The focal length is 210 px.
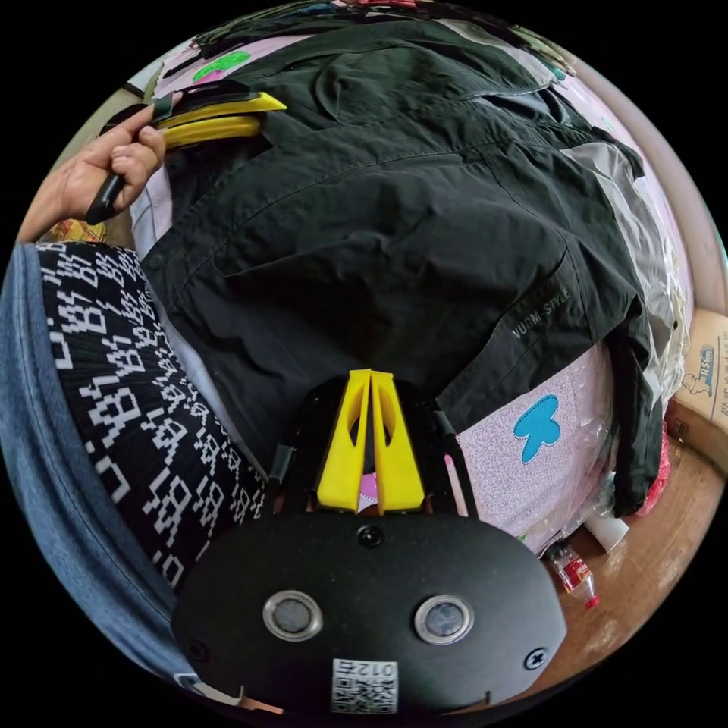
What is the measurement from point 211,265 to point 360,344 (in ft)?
0.56

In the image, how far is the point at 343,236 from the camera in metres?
0.15

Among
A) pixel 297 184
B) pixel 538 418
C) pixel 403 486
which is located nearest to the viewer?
pixel 403 486

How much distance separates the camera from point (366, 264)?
156 millimetres

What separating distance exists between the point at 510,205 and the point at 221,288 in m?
0.31

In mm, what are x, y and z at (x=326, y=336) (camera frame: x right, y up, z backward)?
(-37, 32, -195)

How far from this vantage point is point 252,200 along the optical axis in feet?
0.48

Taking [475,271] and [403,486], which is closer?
[403,486]

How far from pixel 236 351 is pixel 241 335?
1.9 cm

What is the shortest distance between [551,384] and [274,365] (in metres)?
0.36

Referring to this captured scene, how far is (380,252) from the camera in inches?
5.97

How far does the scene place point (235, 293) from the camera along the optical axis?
17.3cm

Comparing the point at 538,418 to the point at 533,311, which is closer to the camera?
the point at 533,311

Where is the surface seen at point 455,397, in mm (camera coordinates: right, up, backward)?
(91, -28, -202)

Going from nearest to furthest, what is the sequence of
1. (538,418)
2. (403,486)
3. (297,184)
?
(403,486) < (297,184) < (538,418)

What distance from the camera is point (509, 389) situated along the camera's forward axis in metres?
0.21

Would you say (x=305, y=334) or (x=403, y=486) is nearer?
(x=403, y=486)

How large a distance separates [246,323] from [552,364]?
1.111 feet

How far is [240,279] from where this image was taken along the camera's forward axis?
16.6cm

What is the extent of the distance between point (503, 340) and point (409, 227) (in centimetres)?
13.8

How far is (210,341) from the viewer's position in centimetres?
18.6

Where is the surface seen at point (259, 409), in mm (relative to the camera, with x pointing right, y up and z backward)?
(-110, -41, -203)

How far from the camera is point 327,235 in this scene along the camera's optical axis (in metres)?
0.15
